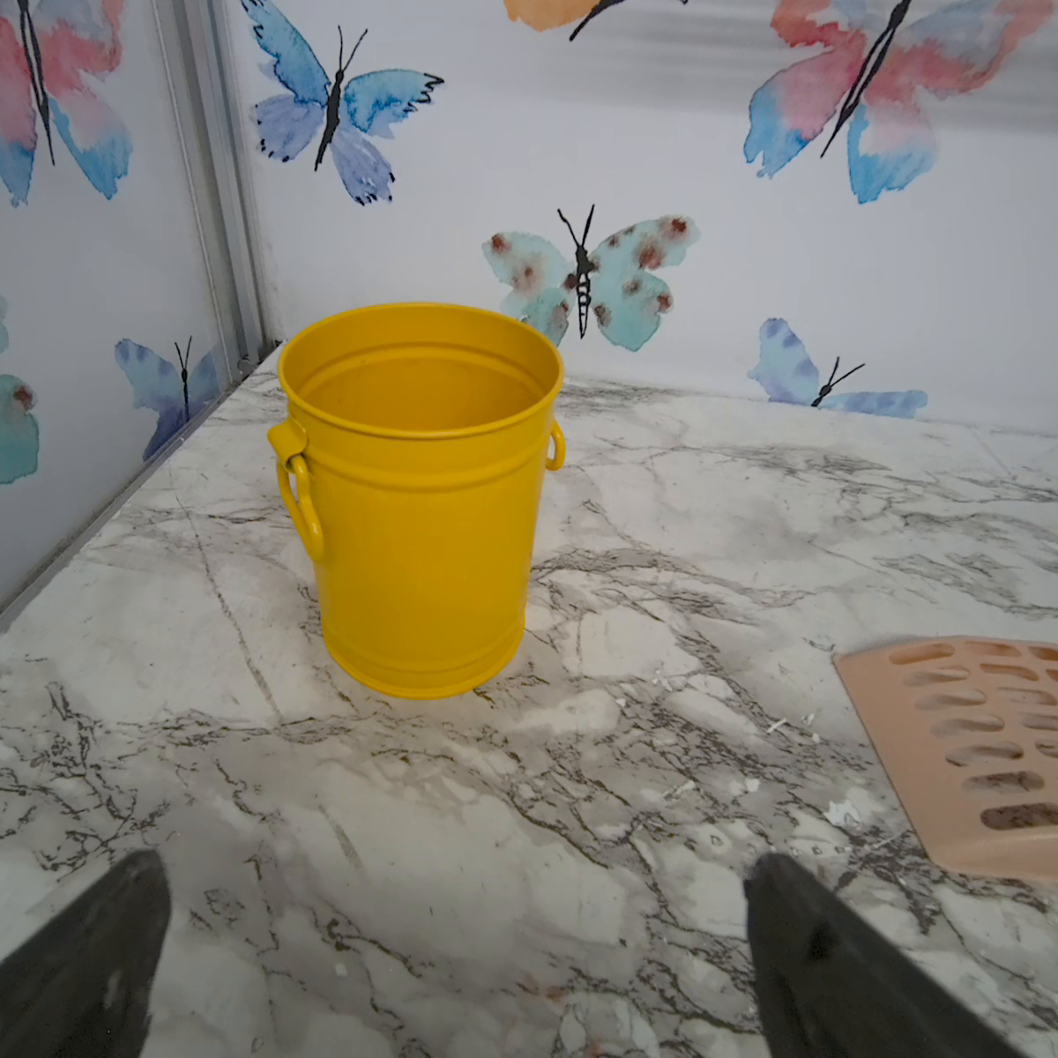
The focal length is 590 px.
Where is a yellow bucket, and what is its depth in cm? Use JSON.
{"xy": [418, 495], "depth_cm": 18.1}
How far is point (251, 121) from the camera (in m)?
0.433
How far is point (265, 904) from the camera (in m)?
0.183
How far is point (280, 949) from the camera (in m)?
0.175
